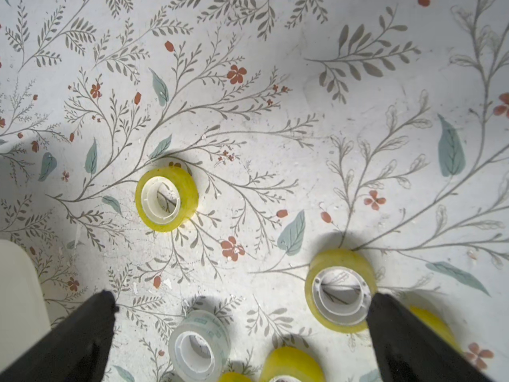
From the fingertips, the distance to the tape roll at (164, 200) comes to 6.1 inches.
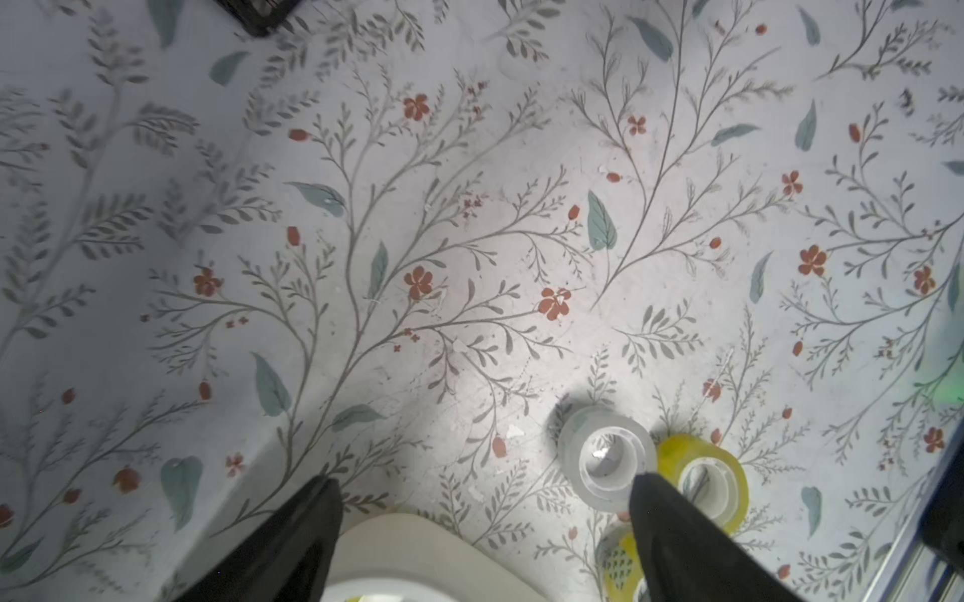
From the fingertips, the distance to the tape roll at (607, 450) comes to 4.7 inches.
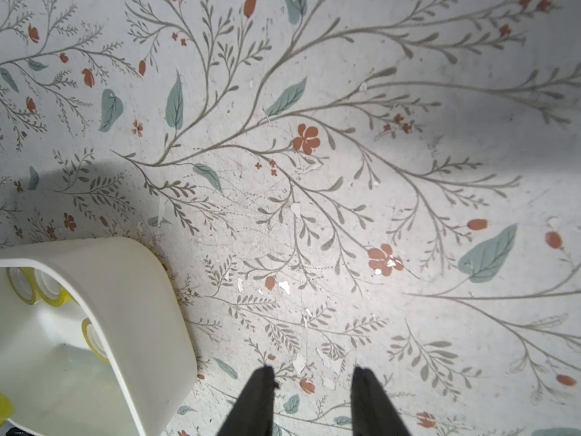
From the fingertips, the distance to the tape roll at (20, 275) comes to 14.0 inches.
